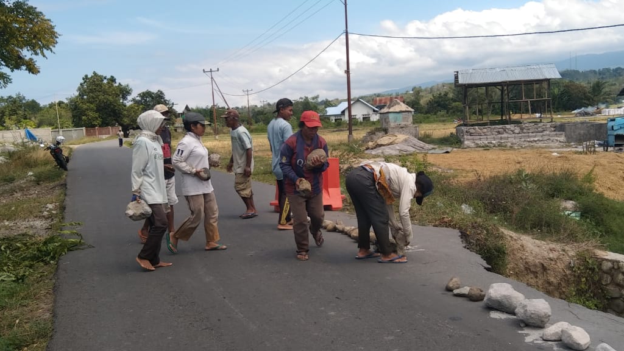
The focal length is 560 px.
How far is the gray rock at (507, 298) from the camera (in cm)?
475.4
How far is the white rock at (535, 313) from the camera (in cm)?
437.9
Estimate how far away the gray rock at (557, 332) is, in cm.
413.3
